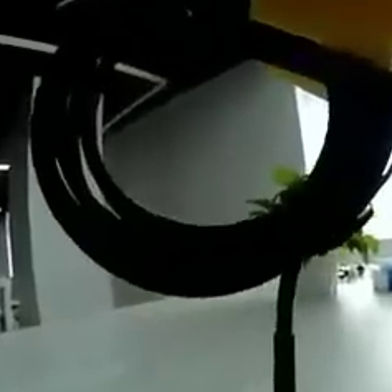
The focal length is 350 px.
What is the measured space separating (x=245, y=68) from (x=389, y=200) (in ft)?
5.031

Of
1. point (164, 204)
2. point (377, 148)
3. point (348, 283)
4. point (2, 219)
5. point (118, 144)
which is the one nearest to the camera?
point (377, 148)

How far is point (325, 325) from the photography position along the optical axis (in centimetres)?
52.8

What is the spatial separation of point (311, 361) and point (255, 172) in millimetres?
2227

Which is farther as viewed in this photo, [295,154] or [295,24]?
[295,154]

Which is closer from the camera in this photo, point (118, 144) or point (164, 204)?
point (164, 204)

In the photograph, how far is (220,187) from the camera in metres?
2.728

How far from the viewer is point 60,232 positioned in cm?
239.9

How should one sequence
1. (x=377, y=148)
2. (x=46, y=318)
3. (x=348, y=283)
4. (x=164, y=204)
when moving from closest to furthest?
(x=377, y=148) < (x=348, y=283) < (x=46, y=318) < (x=164, y=204)

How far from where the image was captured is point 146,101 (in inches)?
129.76

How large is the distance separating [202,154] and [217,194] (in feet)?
1.233

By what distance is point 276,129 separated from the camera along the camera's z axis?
2.468 m

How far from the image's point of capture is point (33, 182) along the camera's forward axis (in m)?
2.336

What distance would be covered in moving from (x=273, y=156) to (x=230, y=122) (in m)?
0.488

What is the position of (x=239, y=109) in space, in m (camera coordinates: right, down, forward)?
(0.319, -0.684, 2.694)

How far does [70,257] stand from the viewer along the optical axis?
240.9 centimetres

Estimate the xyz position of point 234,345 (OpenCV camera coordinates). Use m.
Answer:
(0.054, 0.222, 0.488)

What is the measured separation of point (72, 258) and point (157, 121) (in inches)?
59.97

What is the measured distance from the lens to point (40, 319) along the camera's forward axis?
7.024ft

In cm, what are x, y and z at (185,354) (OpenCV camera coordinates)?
(-1.9, 22.4, 46.4)

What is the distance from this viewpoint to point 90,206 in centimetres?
8.9

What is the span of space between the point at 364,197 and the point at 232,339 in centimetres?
49.8

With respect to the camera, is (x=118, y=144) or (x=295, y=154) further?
(x=118, y=144)
